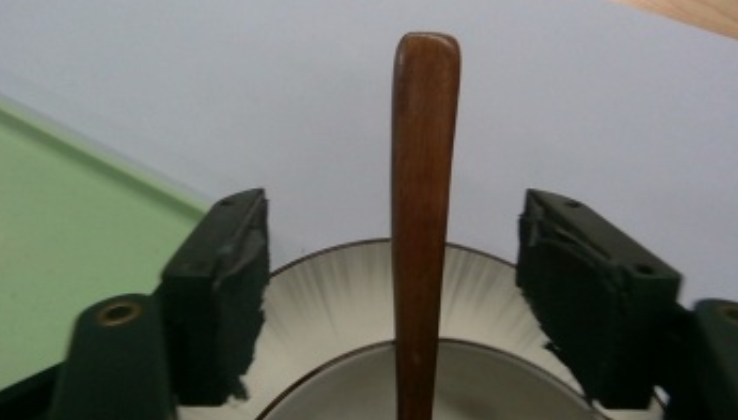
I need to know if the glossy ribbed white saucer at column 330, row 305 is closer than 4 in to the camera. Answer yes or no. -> No
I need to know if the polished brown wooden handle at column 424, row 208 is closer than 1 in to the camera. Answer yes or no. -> No
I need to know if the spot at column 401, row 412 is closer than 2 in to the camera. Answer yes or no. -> No
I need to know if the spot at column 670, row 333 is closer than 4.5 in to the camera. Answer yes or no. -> Yes
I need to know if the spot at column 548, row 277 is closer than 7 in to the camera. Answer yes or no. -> Yes
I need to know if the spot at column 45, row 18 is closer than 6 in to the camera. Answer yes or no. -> No
